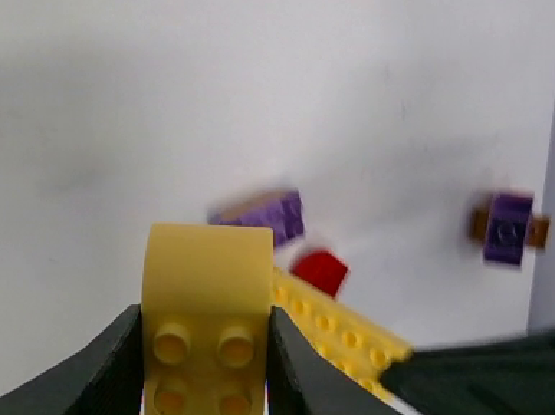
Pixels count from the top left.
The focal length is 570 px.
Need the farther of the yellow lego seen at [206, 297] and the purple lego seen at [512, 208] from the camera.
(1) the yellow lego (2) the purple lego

2

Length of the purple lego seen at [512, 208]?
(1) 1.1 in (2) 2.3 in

2

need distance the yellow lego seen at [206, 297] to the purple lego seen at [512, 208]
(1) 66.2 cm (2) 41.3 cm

2

